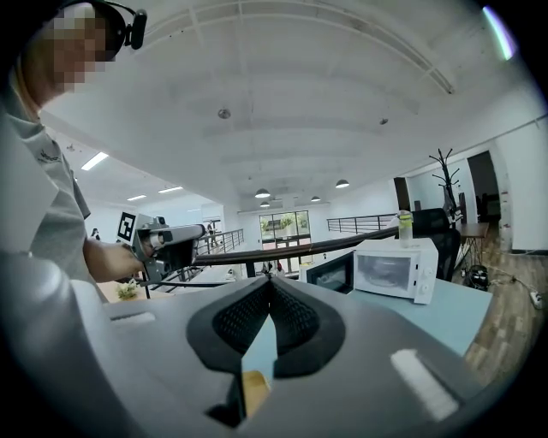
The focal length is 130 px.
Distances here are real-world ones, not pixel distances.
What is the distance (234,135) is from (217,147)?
2.494 feet

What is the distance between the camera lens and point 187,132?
99.54 inches

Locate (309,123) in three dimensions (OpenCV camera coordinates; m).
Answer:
(1.104, -2.521, 3.114)

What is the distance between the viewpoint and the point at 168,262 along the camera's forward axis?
0.225 meters

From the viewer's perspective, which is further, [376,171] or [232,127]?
[376,171]

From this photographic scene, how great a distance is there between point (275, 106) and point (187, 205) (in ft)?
18.599

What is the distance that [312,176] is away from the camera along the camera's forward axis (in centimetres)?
634.7

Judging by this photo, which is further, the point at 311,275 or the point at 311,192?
the point at 311,192

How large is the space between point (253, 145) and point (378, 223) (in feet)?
18.203

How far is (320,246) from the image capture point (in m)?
0.925

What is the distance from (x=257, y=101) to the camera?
2277 mm

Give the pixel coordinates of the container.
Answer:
[253,390]

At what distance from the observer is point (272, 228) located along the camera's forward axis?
7990mm

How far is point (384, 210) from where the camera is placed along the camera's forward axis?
400.0cm

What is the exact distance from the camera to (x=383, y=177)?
3.799m

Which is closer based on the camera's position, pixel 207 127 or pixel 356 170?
pixel 207 127

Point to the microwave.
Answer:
[390,270]

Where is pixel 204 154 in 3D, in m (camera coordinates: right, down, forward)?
(-1.975, -1.792, 3.471)

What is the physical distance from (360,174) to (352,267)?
19.365 feet
